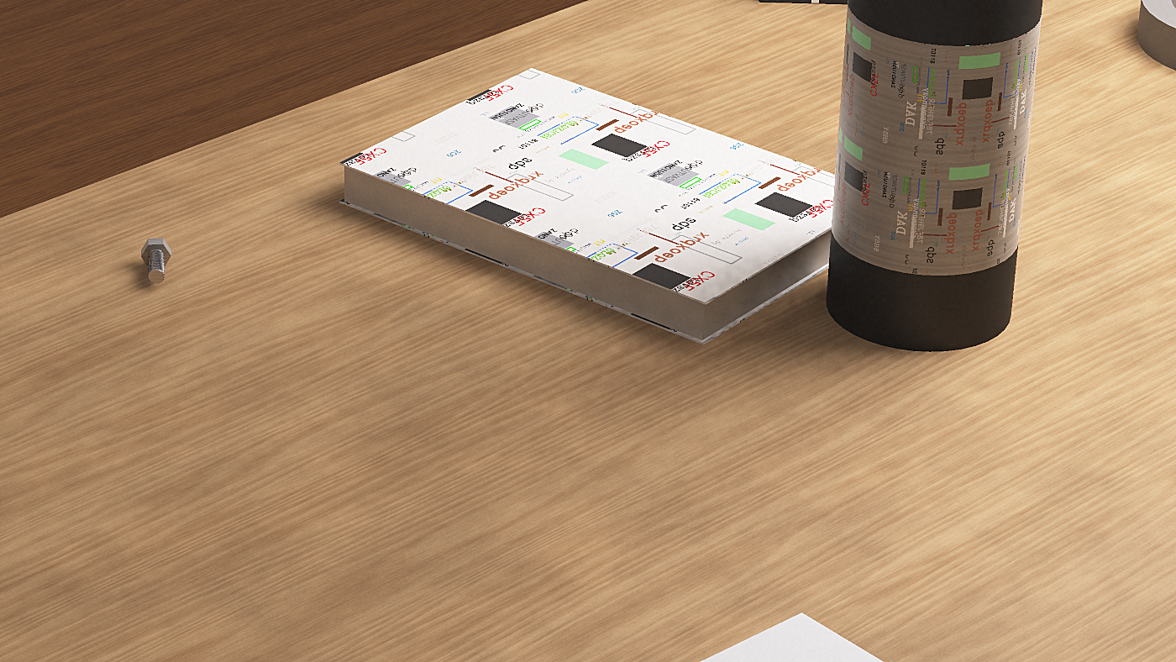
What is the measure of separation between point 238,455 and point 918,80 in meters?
0.346

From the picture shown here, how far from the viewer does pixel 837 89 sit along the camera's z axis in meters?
1.921

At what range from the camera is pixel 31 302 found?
1.678 m

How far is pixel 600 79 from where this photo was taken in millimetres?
1923

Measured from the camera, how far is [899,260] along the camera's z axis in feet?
5.399

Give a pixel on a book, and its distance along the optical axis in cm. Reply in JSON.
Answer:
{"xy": [605, 202], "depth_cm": 174.1}

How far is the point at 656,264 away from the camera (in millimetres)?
1686

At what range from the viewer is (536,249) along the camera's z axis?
1.711 meters

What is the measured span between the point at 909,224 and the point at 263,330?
11.92 inches

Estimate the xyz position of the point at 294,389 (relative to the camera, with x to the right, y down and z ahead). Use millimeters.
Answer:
(-132, 26, 1614)

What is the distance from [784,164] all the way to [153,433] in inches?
14.99

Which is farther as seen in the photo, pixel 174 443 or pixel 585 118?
pixel 585 118

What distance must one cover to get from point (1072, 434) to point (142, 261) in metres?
0.454

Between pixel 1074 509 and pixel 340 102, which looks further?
pixel 340 102

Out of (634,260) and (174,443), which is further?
(634,260)

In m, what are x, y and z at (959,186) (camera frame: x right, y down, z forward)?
(0.169, -0.066, 1.625)

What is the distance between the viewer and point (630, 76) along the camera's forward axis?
1927mm

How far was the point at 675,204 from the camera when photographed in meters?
1.742
